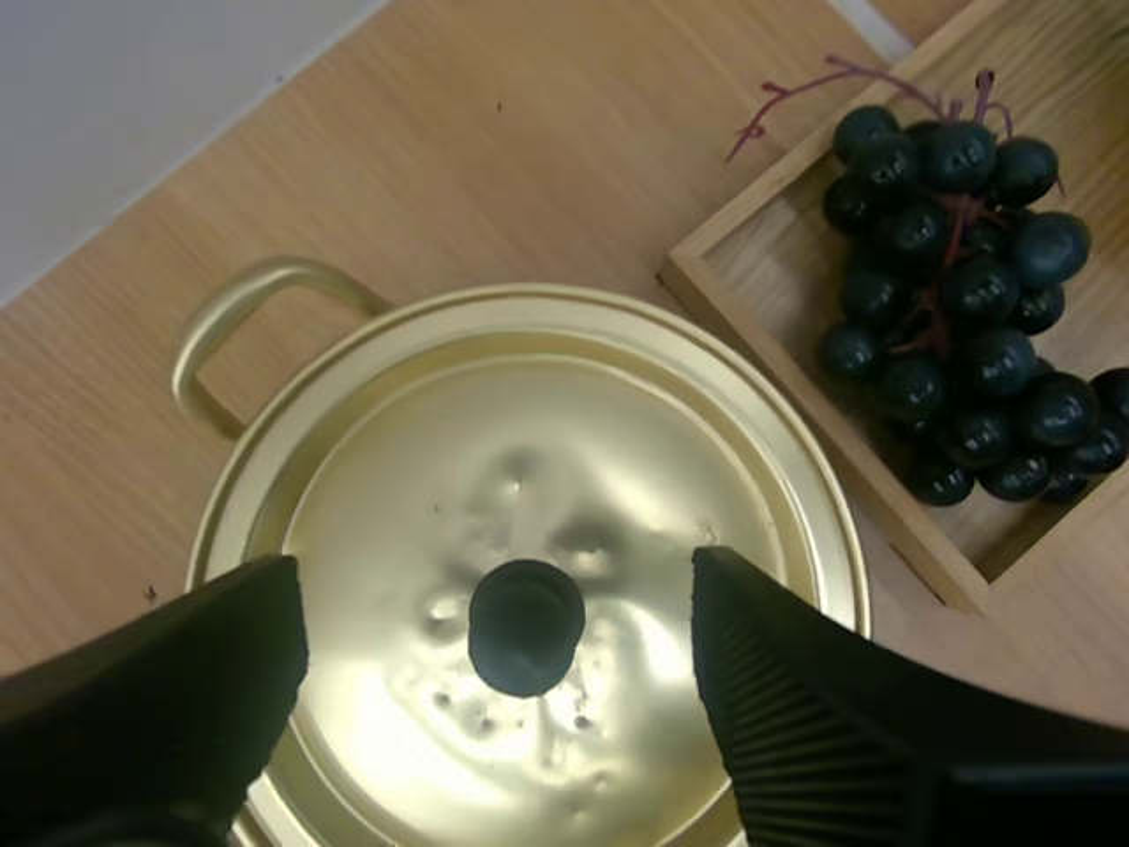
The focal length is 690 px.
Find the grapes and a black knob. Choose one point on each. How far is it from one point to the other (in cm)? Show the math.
Grapes: at (962, 300), depth ≈ 20.0 cm
Black knob: at (526, 625), depth ≈ 14.5 cm
Offset in the image plane ≈ 14.7 cm
Depth offset = 20.0 - 14.5 = 5.5 cm
Distance = √(offset in the image plane² + depth offset²) = √(14.7² + 5.5²) = 15.7 cm
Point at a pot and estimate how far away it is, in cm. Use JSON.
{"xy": [267, 512], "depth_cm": 17.4}
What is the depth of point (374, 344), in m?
0.176
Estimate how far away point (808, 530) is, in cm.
17.7
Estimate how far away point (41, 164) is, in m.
0.224
